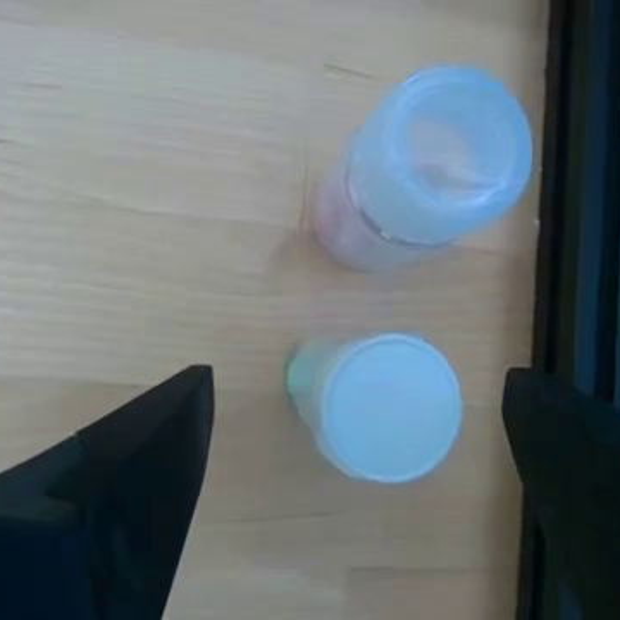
Query: Across and up/down, how far is the pink bottle located at (422, 164) from where the TCP is pointing?
Result: Right by 10 mm and up by 45 mm
Query: Project the fingertip-to-pink bottle located at (422, 164) vector onto the approach axis: how long is it?
Result: Around 7 mm
Query: Can you tell me the distance from the gripper's fingers to the green medicine bottle located at (372, 405)?
Result: Around 15 mm
